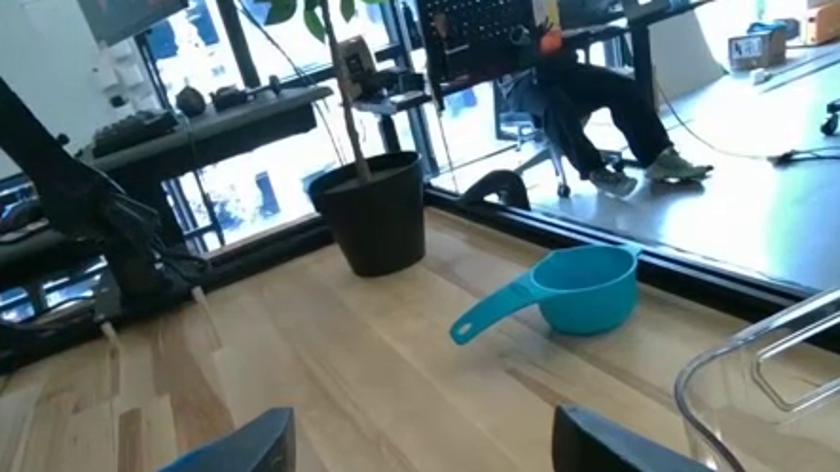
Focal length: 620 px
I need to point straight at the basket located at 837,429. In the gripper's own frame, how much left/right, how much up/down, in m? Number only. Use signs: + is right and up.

0.213, -0.093

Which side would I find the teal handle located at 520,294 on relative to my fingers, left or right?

right

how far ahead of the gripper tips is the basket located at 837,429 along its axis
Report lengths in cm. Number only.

16.2

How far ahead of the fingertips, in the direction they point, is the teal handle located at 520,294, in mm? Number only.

304

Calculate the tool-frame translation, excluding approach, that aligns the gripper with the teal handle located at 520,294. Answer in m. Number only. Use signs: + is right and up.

0.089, -0.071

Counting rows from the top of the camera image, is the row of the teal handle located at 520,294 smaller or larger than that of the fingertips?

smaller

